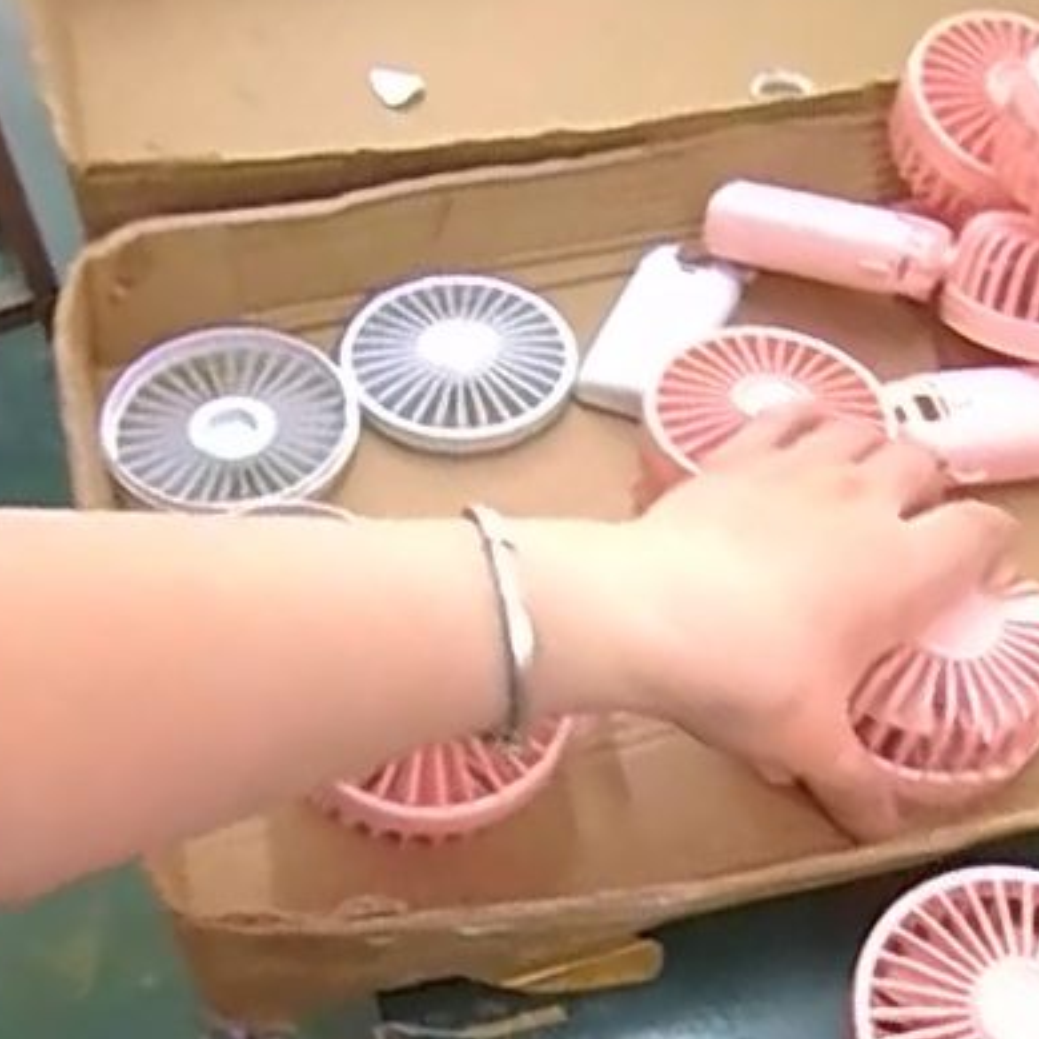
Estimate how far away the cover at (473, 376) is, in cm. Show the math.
Edges: (338, 364), (578, 364)
Real size ≈ 9.1 cm
Size in the image = 578 - 338 = 240 px
Focal length ≈ 1520 px
Distance from the camera = focal length · real size / size in the image = 1520 · 9.1 / 240 = 57.6 cm
